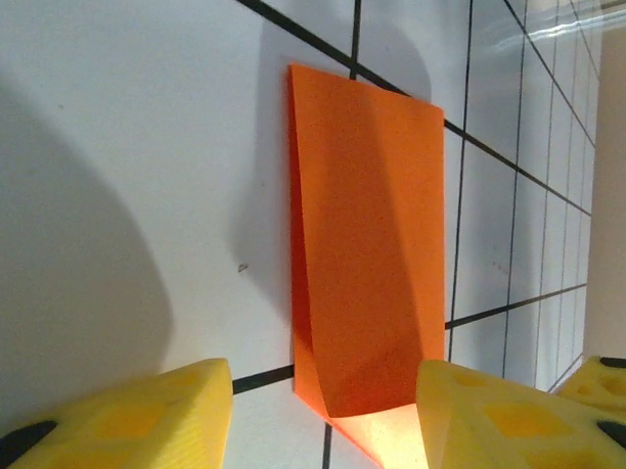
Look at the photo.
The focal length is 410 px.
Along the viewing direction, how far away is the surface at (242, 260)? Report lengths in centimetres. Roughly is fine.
11
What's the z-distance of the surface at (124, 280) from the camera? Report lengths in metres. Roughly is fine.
0.08
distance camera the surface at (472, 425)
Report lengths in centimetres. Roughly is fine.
6
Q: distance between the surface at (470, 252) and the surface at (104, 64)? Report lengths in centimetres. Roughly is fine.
20
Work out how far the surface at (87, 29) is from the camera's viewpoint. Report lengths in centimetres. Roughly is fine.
8
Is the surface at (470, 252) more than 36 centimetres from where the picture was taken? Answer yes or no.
No.
